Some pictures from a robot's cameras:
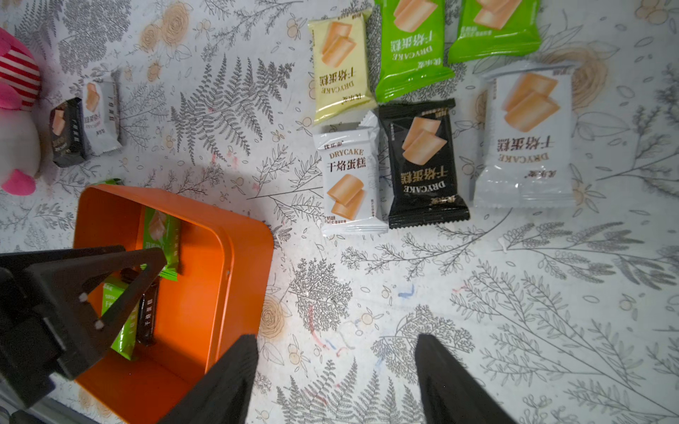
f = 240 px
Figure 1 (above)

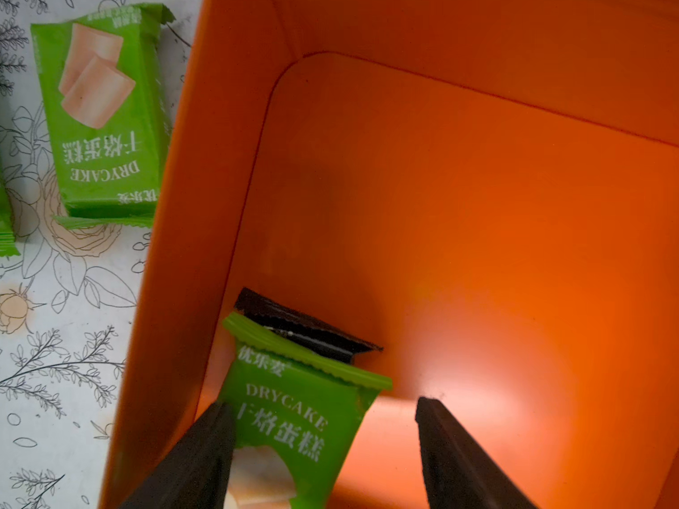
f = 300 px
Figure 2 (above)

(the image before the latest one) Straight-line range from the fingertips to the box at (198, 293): 22.1 centimetres.
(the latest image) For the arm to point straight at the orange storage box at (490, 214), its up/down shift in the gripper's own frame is 4.5 centimetres up.
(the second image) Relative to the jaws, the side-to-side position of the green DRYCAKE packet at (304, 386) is 0.4 centimetres to the left.
